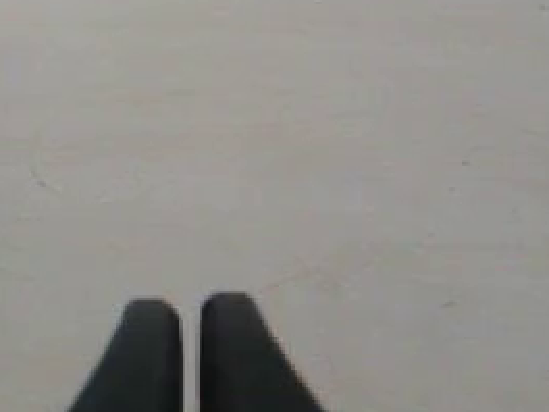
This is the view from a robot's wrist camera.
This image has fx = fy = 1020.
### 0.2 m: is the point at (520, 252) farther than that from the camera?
yes

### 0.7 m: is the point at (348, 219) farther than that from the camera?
no

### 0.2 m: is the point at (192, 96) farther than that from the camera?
yes

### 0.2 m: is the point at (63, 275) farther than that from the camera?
yes

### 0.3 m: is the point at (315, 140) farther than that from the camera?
yes

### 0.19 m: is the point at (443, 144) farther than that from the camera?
yes

